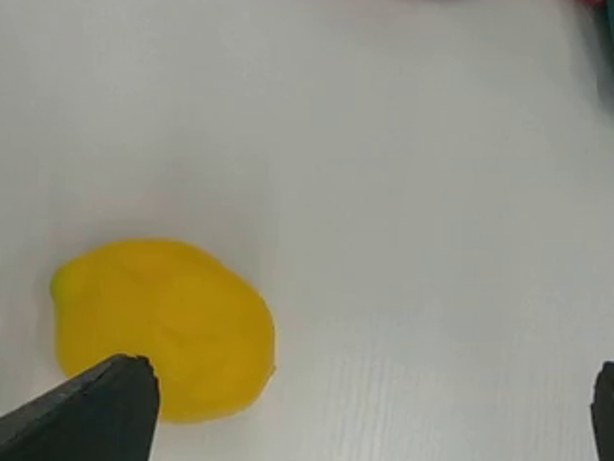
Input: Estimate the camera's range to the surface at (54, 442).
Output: 105mm
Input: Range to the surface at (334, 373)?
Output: 332mm
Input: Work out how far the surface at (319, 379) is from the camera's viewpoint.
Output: 329mm
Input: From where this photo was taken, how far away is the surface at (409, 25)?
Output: 369mm
